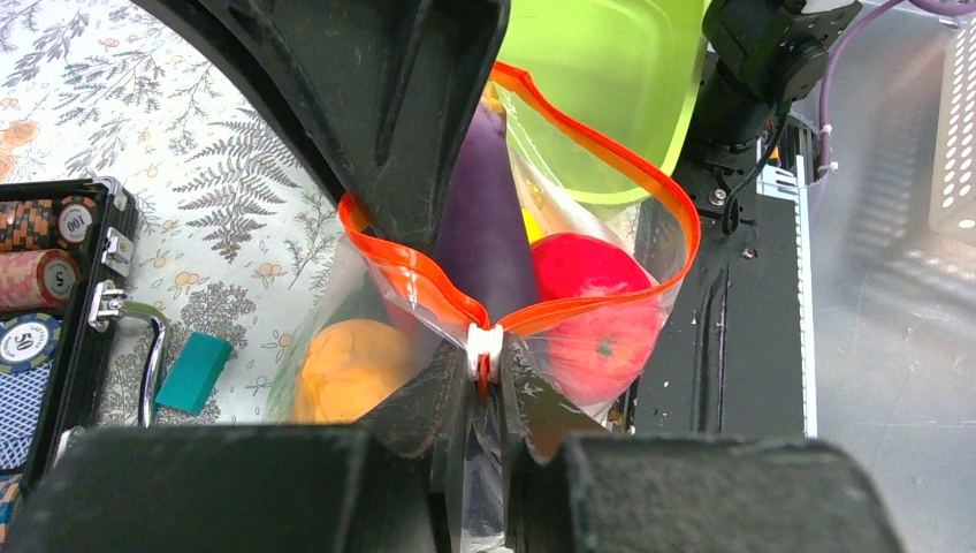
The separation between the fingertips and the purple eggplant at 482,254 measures 3.6 cm.
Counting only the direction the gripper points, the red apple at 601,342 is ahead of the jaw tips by 0.9 cm.
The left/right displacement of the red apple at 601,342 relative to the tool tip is 3.9 cm to the right.
